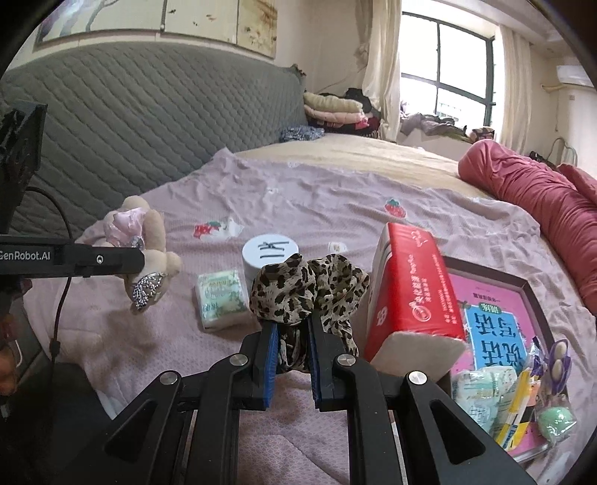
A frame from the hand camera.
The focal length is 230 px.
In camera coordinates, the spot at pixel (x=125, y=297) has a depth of 0.257 meters.
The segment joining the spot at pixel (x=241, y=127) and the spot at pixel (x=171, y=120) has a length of 0.431 meters.
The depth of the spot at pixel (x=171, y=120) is 0.608 meters.
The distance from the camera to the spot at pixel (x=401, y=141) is 2.297 meters.
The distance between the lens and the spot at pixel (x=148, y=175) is 0.577 meters.
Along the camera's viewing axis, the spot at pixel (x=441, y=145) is 2.181 meters out.
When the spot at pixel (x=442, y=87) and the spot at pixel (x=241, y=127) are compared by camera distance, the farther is the spot at pixel (x=442, y=87).
